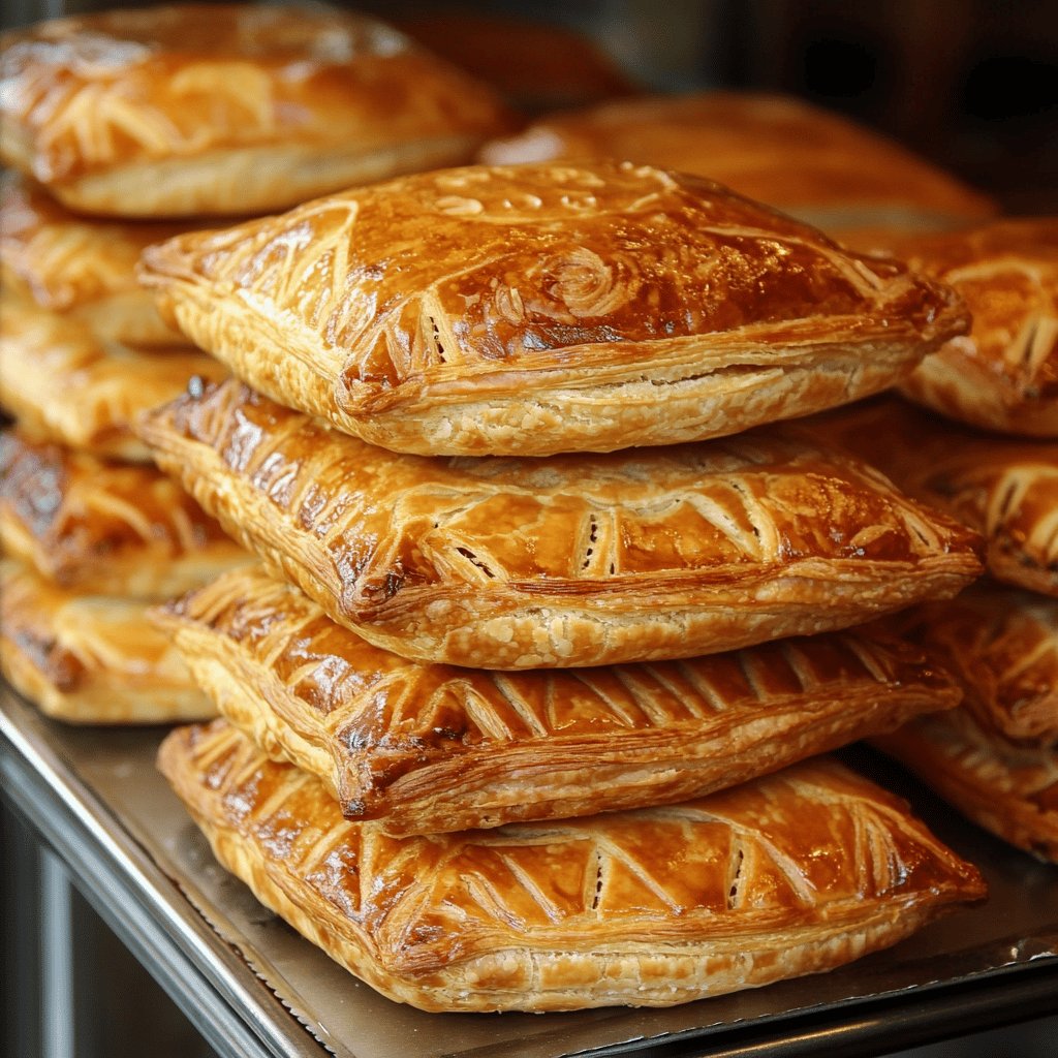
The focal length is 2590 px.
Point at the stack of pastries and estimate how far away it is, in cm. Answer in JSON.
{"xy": [553, 587], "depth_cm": 46.9}
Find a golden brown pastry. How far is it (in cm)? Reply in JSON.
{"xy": [559, 537], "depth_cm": 47.6}
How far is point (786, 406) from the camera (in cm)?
49.3
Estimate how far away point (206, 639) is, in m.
0.535
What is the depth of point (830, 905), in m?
0.484
